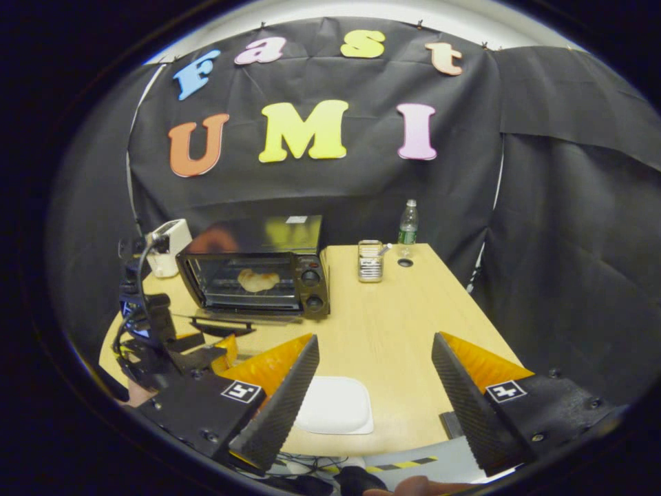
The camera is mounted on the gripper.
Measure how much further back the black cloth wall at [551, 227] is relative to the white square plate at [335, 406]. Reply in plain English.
0.249 m.
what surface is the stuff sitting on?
a light wooden table
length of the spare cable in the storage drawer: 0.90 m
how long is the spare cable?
0.90 m
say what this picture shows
A fisheye view past two gripper fingers of a table with a black toaster oven, a can, a bottle and a white plate, in front of a black curtain with colorful letters.
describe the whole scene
Two black and orange gripper fingers reach in over a light wood table with a white plate between them. A black toaster oven with something light brown inside sits toward the back left, with a can and a clear bottle to its right. Black cloth hangs behind the table, with big colorful letters on it.
